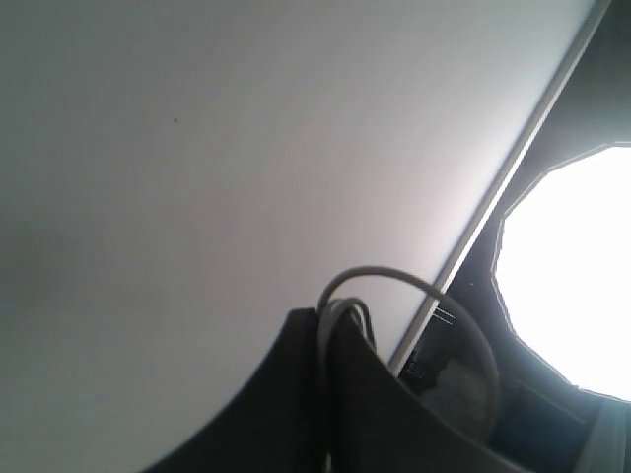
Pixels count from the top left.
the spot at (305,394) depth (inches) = 3.2
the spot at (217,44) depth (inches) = 23.1
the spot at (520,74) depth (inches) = 52.6
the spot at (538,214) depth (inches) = 77.0
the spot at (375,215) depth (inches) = 40.4
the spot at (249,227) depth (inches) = 29.4
